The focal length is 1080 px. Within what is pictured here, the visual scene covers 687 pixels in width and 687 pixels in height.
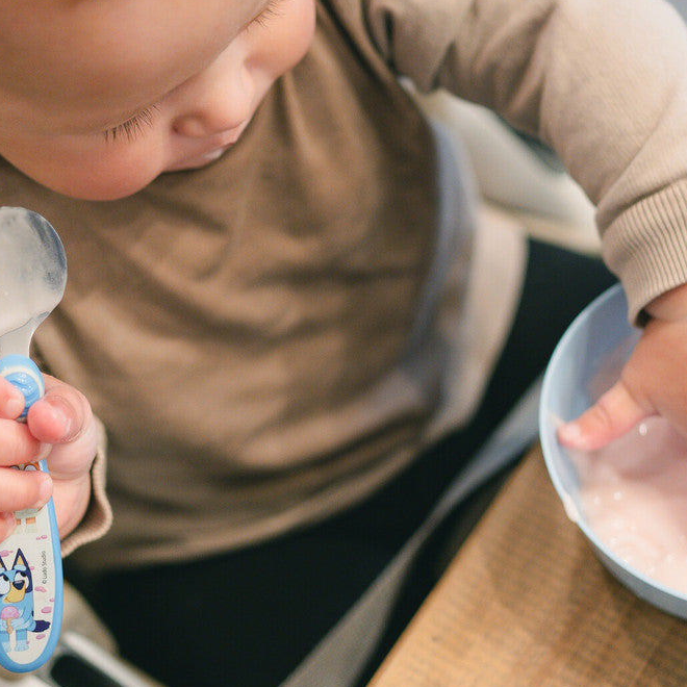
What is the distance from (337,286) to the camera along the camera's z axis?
30.6 inches

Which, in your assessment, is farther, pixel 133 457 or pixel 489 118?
pixel 489 118

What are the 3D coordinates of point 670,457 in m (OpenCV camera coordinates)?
(0.18, 0.06, 0.57)

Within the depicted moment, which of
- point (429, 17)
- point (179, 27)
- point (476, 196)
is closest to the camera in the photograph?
point (179, 27)

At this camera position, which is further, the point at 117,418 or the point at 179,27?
the point at 117,418

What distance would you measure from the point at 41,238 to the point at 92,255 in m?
0.15

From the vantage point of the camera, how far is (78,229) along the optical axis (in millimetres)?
654

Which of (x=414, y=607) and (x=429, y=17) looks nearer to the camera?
(x=429, y=17)

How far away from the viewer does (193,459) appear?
2.52 feet

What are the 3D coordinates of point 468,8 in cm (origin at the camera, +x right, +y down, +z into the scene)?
(7, -20, 63)

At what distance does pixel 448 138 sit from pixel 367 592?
1.15ft

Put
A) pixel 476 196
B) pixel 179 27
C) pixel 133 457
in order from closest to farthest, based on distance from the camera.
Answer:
pixel 179 27 → pixel 133 457 → pixel 476 196

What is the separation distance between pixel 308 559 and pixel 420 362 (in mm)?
172

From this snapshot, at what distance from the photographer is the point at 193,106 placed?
527mm

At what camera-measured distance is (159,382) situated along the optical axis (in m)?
0.72

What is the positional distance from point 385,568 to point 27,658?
1.27ft

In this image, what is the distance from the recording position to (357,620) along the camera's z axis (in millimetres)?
672

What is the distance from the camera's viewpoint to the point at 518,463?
0.65m

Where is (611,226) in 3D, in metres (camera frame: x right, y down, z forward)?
(0.14, -0.06, 0.57)

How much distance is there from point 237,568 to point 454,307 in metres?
0.26

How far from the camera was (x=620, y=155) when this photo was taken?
0.57 meters

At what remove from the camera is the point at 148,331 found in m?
0.71

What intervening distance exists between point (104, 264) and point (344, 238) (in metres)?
0.17
